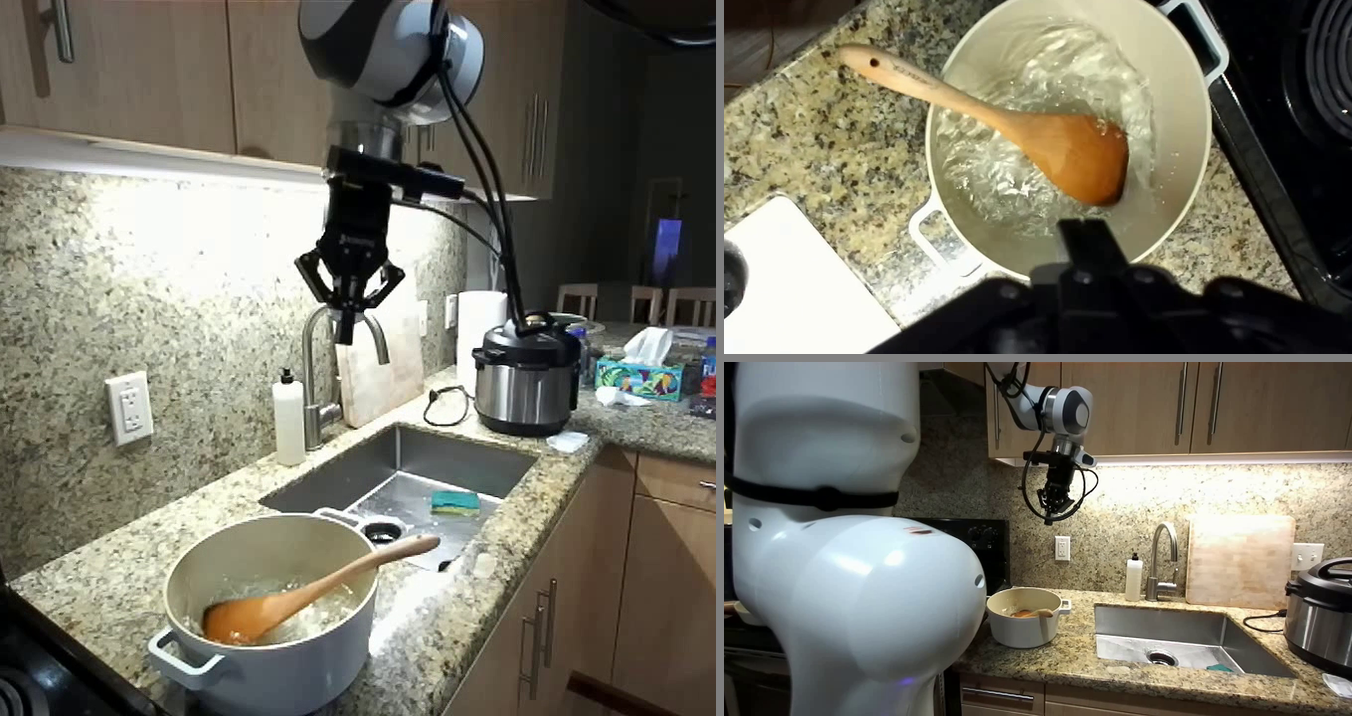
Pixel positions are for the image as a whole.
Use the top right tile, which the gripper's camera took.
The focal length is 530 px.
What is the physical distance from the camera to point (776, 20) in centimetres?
120.2

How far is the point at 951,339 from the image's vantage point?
102 millimetres

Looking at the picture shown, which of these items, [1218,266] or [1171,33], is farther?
[1218,266]

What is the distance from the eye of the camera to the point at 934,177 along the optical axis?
41.4 centimetres

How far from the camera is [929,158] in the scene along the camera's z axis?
0.408 m

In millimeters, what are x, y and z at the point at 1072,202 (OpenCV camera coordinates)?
(34, 26, 553)

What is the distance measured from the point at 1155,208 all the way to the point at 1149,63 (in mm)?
135

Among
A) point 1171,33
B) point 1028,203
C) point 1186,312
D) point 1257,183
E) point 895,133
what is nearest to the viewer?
point 1186,312

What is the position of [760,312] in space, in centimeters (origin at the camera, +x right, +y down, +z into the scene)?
(-35.5, 17.3, 64.5)

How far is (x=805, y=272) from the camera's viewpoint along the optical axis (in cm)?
65.4

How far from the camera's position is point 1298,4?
54.2 centimetres

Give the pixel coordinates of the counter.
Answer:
(829, 156)

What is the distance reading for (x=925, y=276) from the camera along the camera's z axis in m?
0.537

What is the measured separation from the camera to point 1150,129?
21.68 inches

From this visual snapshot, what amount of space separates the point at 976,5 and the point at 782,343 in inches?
19.37

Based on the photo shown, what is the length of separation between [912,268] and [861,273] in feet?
0.169

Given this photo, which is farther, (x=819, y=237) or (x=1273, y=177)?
(x=1273, y=177)

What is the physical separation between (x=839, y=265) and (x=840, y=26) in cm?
22.9
